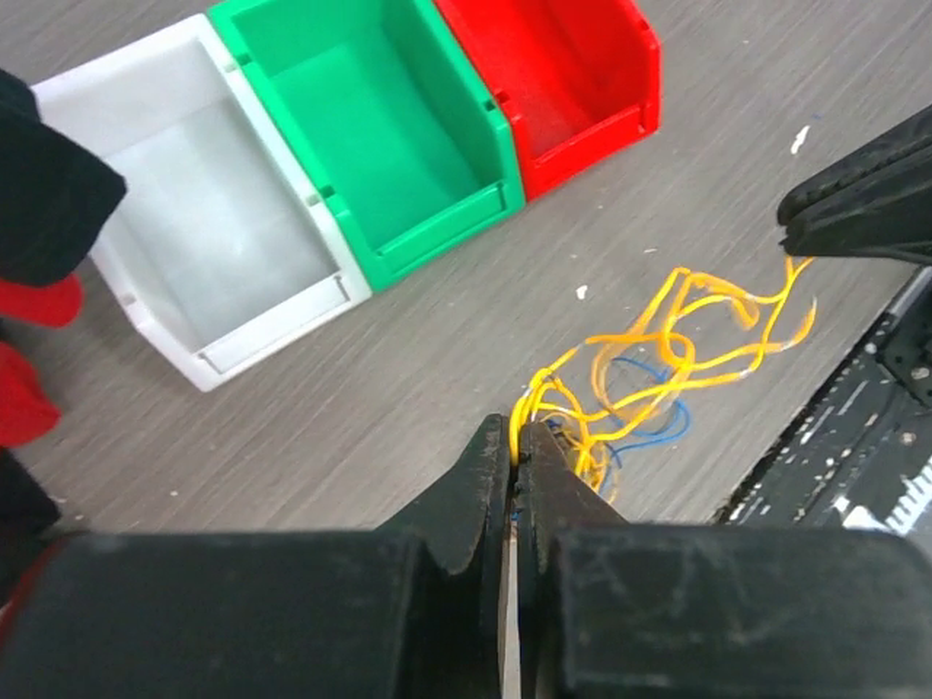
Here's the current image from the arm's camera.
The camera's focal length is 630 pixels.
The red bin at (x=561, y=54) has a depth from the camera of 48.0 centimetres.
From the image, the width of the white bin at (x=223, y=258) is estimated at 11.9 centimetres.
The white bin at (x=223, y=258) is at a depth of 41.9 centimetres.
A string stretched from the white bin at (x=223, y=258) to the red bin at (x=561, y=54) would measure 28.9 centimetres.
